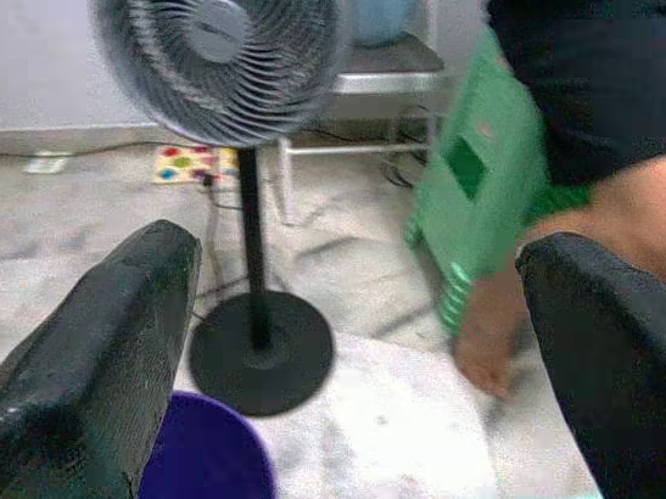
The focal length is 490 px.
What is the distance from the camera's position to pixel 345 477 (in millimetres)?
850

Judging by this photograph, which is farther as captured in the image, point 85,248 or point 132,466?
point 85,248

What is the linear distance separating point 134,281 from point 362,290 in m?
1.087

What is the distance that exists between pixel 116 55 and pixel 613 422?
0.552 metres

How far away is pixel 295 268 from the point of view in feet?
3.898

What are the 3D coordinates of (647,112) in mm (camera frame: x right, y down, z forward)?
(361, -158, 574)

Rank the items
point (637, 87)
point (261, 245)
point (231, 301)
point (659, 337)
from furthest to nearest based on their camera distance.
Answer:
point (231, 301), point (261, 245), point (637, 87), point (659, 337)

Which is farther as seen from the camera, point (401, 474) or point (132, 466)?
point (401, 474)

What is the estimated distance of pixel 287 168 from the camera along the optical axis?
1.262 m

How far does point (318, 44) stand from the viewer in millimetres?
485

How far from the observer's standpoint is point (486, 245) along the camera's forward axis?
36.95 inches

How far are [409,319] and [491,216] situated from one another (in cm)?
31.2

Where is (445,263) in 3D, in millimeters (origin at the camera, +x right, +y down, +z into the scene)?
(238, 29, 1068)

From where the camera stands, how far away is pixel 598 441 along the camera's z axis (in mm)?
80

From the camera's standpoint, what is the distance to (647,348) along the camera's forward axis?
0.218ft

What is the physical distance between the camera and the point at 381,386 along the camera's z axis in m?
0.976

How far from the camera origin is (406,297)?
3.756 feet

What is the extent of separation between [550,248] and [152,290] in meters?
0.070

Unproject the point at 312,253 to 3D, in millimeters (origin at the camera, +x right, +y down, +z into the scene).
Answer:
(-51, 10, 1225)

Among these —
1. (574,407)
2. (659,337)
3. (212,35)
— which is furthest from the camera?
(212,35)

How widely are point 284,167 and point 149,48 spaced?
762 millimetres

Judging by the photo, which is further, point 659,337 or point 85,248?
point 85,248
